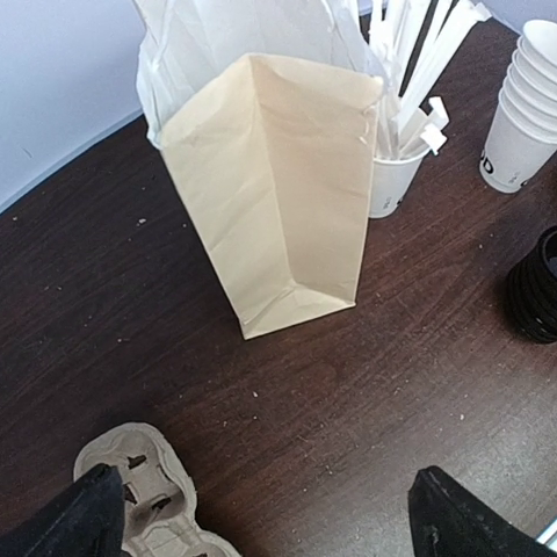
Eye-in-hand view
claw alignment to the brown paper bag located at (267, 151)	0.000 metres to the left, 0.073 metres up.
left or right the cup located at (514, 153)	Right.
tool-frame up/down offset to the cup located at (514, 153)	0.079 metres up.
